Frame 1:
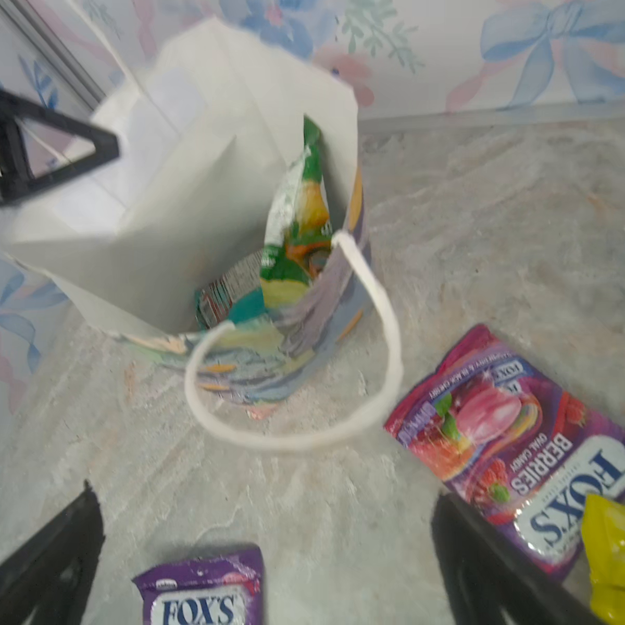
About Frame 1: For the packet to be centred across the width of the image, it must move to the left.
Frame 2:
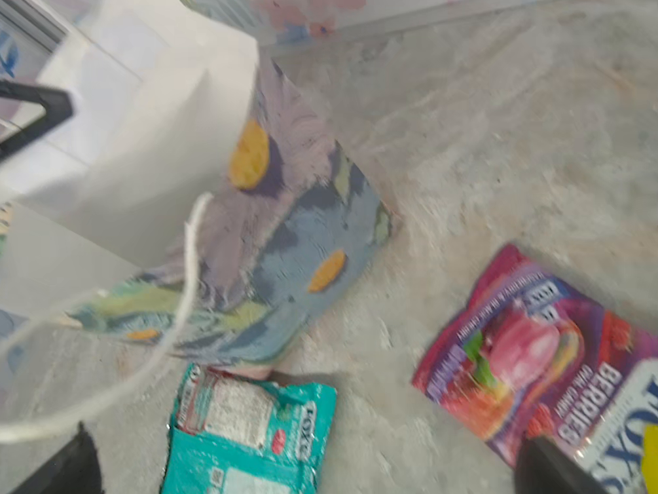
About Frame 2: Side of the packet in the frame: right.
